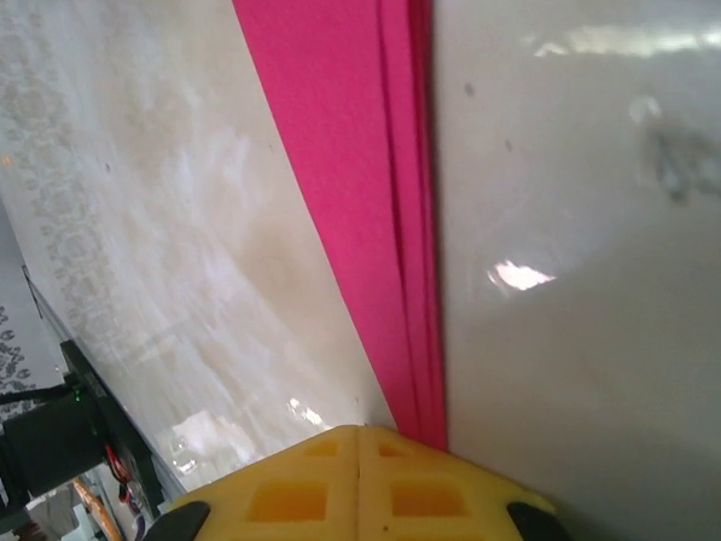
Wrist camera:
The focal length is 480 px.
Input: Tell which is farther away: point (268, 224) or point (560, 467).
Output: Point (268, 224) is more distant.
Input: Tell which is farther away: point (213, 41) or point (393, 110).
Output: Point (213, 41) is more distant.
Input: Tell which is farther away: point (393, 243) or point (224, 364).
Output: Point (224, 364) is more distant.
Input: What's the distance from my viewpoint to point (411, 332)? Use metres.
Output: About 0.073 meters.
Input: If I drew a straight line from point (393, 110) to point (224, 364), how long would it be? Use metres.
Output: My estimate is 0.106 meters.
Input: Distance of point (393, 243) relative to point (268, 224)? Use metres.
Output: It comes to 0.036 meters.
